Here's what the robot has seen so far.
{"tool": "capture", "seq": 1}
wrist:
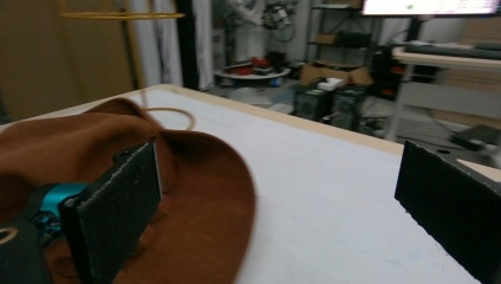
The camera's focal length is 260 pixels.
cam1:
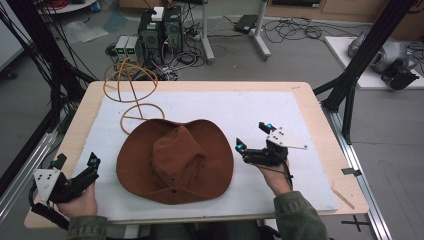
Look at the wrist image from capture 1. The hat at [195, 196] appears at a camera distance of 11 inches.
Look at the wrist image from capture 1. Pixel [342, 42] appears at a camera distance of 114 inches.
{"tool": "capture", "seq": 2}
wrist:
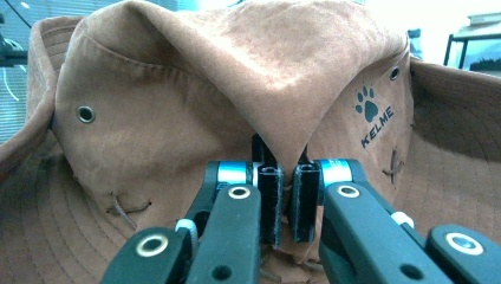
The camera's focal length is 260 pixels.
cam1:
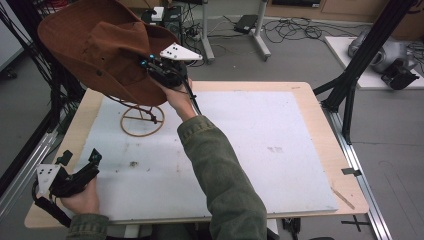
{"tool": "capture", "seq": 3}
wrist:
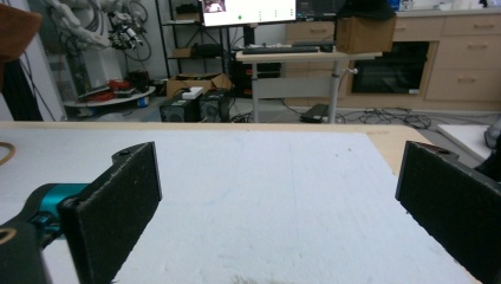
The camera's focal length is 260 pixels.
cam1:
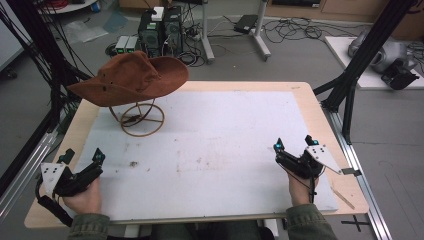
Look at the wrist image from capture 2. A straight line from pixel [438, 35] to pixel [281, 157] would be 136 inches long.
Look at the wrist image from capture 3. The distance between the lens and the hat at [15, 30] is 14 inches.
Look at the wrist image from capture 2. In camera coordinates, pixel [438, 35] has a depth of 106 inches.
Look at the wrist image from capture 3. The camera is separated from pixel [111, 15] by 111 inches.
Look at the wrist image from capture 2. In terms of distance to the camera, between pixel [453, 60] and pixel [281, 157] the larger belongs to pixel [453, 60].
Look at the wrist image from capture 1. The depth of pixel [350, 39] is 112 inches.
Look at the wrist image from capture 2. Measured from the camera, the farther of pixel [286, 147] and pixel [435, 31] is pixel [435, 31].
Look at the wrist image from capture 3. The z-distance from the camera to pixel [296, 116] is 98 inches.
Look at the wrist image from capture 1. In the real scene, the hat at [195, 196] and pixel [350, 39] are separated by 121 inches, point to point.
